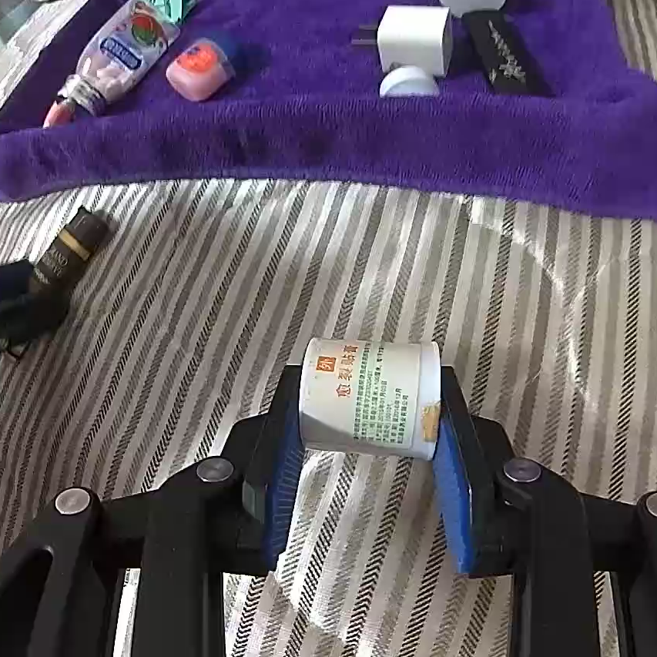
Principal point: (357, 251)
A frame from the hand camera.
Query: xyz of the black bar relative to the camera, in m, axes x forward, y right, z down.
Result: (0.186, 0.059, -0.089)
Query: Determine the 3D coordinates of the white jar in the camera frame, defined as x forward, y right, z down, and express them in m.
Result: (0.100, 0.000, 0.030)
